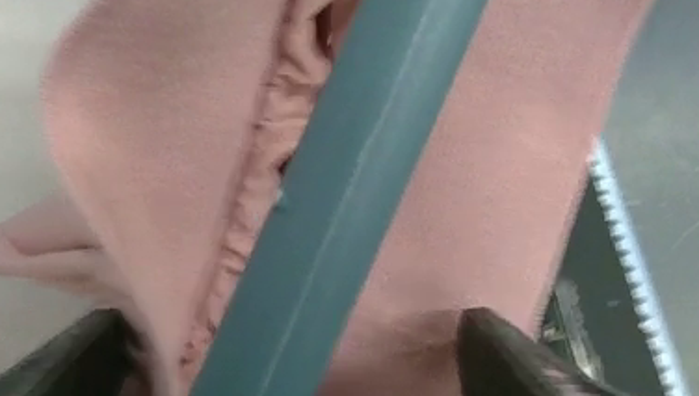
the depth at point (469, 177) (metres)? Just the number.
0.15
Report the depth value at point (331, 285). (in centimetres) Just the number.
10
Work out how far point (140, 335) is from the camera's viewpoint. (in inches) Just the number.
6
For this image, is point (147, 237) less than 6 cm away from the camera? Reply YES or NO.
NO
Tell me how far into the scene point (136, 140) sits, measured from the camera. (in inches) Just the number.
5
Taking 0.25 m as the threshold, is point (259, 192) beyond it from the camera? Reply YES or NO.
NO
